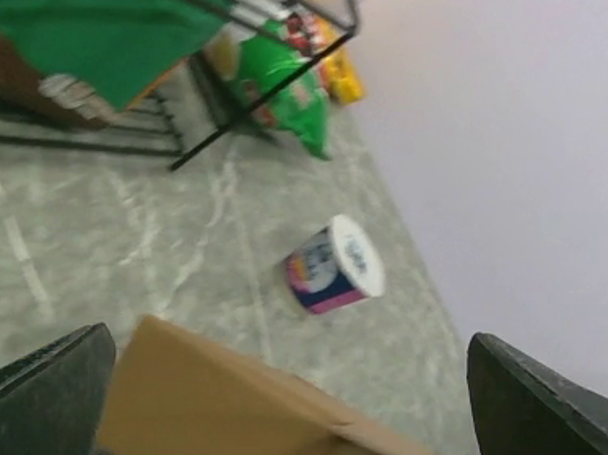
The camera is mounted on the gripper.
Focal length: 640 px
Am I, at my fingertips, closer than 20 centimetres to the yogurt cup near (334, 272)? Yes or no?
No
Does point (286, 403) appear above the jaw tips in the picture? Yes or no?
No
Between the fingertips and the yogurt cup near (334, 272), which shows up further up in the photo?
The yogurt cup near (334, 272)
